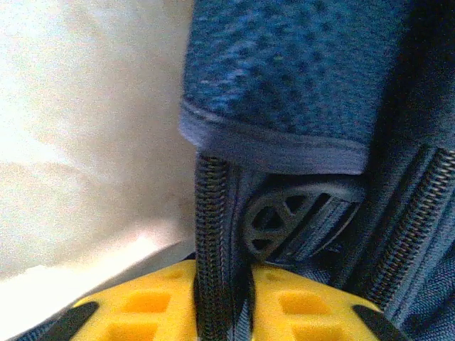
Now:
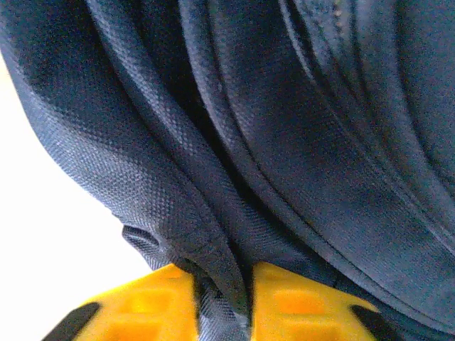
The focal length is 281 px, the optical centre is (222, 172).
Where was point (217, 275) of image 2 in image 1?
moved
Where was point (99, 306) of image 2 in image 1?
on the gripper
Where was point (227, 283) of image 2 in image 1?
moved
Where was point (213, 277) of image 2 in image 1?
moved
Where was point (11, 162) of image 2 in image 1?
out of view
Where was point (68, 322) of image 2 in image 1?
on the gripper
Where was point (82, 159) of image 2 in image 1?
moved
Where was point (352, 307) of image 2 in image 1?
on the gripper
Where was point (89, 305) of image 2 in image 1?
on the gripper
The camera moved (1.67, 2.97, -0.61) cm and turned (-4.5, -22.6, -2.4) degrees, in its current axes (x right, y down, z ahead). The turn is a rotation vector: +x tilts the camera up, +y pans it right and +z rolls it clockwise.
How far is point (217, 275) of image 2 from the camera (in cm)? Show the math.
Match in image 1: it moved, so can't triangulate
Depth: about 7.5 cm
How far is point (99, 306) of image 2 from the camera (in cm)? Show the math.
Match in image 1: it moves with the camera, so can't triangulate
Depth: about 6.2 cm
